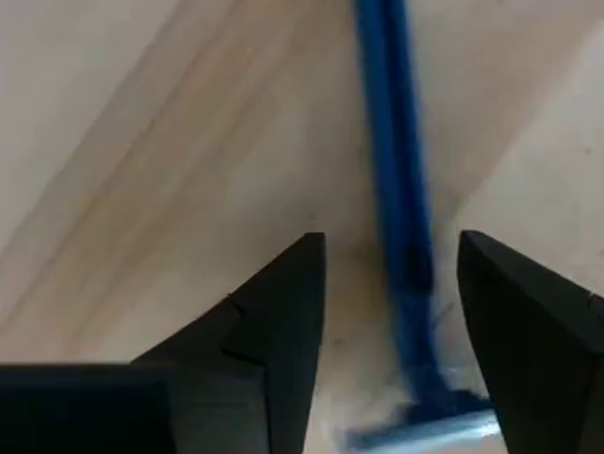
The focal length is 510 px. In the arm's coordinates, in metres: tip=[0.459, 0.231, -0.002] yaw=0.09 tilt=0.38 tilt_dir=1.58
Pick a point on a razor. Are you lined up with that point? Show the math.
Razor: at (386, 98)
Where the gripper would land: (403, 263)
Gap right in the image ≈ -0.004 m
Gap up in the image ≈ 0.034 m
Image right, in the arm's axes = (cos(yaw), sin(yaw)) = (cos(0.09), sin(0.09)) = (0.996, 0.090)
Image up, in the arm's axes = (-sin(yaw), cos(yaw)) = (-0.090, 0.996)
Move = gap right × image right + gap up × image up = -0.004 × (0.996, 0.090) + 0.034 × (-0.090, 0.996) = (-0.007, 0.034) m
New position = tip + move = (0.459, 0.231) + (-0.007, 0.034) = (0.452, 0.265) m
Length of the move = √((-0.007)² + 0.034²) = 0.035 m
Lined up (within 0.02 m)? 0.035 ≥ 0.02, so no
